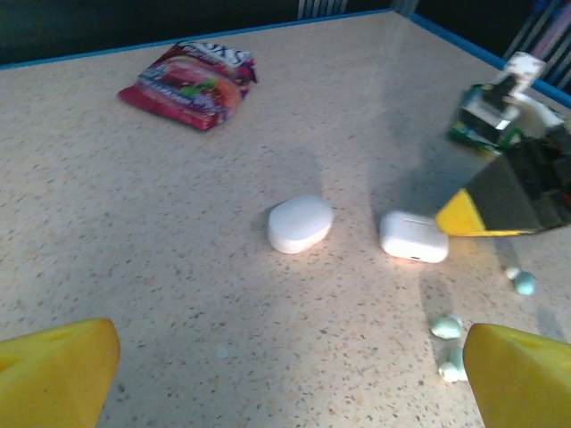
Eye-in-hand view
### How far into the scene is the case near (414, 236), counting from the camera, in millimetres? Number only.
297

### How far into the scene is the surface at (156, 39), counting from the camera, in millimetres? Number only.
519

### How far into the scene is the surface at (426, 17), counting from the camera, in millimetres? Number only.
754

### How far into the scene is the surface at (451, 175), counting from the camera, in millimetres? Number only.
393

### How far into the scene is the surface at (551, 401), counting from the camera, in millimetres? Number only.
63

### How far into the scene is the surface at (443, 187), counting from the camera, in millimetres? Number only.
377

